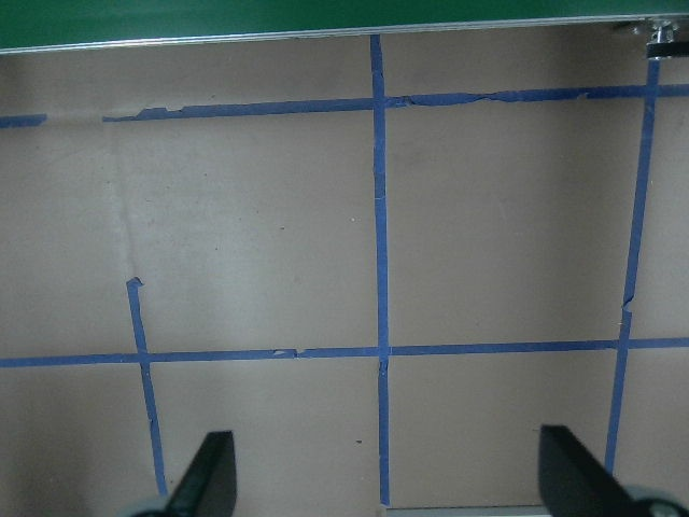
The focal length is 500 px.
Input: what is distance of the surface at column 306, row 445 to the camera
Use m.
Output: 0.532 m
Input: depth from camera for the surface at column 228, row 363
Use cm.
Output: 51.0 cm
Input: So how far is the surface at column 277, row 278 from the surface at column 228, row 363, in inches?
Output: 4.2 in
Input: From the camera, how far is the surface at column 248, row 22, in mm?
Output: 360 mm
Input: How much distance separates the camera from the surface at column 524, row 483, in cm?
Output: 53.7 cm
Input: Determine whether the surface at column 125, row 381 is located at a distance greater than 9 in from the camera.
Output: yes
